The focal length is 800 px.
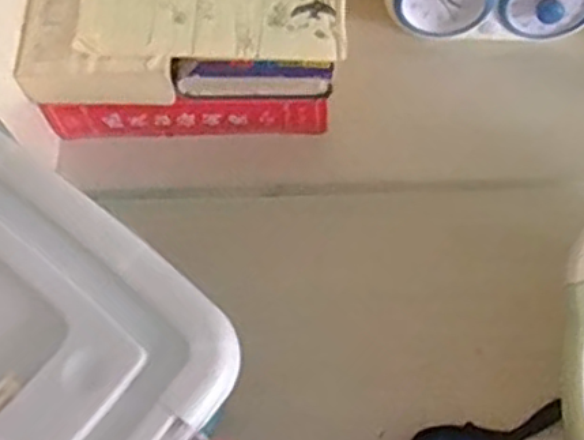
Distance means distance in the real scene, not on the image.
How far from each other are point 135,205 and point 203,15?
6.31 inches

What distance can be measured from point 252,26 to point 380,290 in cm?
21.8

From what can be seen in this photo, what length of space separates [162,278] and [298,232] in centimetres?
19.9

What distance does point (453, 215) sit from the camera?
0.62 m

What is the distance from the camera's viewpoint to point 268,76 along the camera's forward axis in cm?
56.8

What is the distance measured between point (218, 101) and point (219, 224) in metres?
0.10

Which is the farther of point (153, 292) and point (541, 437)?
point (541, 437)

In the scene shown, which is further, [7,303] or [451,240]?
[451,240]

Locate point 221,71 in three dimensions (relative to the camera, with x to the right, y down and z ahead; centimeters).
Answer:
(-5.0, -10.5, 56.9)

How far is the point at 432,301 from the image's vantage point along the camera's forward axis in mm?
601

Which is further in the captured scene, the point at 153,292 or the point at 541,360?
the point at 541,360

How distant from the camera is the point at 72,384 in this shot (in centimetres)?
43.2

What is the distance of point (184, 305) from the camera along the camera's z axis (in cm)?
44.2

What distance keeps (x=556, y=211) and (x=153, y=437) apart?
0.36 m

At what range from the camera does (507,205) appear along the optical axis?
621mm

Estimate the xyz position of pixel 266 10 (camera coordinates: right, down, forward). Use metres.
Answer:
(-0.019, -0.151, 0.575)

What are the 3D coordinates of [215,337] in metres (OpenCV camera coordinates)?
(-0.040, 0.062, 0.434)

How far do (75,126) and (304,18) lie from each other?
0.21 meters

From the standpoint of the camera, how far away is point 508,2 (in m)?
0.63

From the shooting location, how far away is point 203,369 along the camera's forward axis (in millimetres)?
428

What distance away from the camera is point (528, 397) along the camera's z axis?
0.56 m
